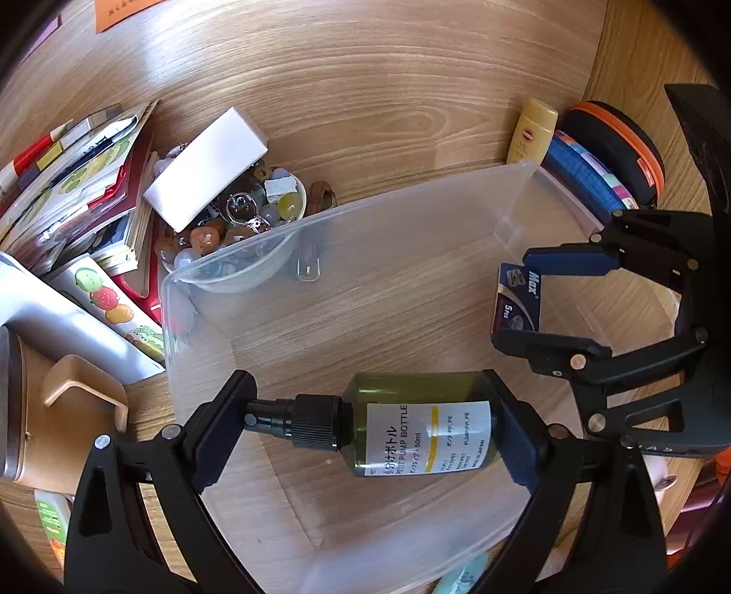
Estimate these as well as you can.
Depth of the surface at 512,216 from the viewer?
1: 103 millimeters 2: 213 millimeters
2
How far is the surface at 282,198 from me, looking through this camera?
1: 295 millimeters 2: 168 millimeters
2
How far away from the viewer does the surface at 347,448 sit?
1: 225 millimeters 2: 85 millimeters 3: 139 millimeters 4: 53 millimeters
2
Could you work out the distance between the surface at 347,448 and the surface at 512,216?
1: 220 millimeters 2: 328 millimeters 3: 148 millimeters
1
